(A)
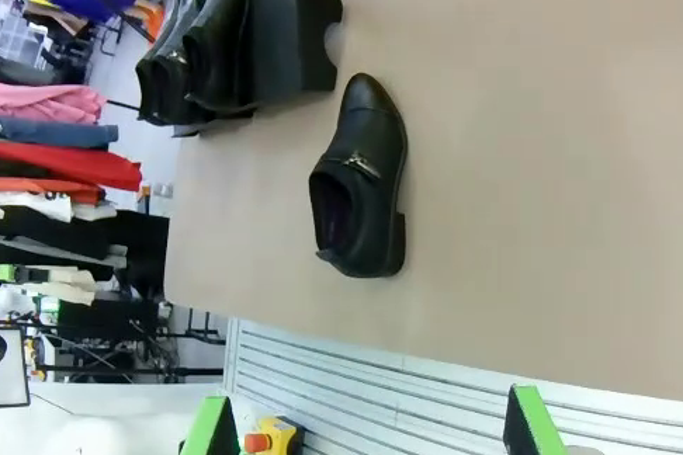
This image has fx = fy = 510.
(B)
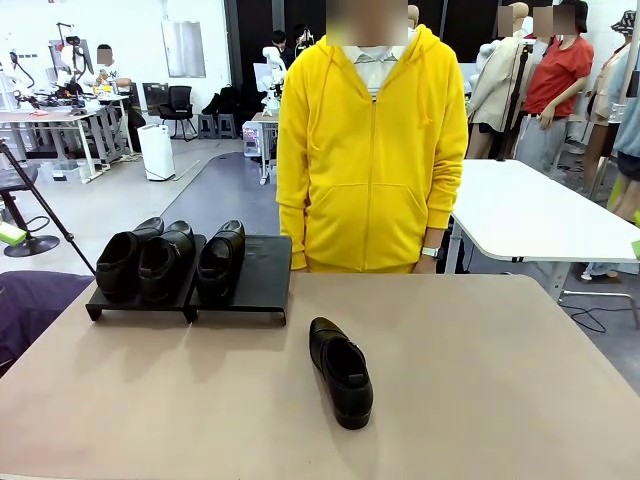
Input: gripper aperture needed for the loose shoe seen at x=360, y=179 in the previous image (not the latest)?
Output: Approximately 0.108 m
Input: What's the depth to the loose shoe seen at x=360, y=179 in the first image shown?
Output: Approximately 0.563 m
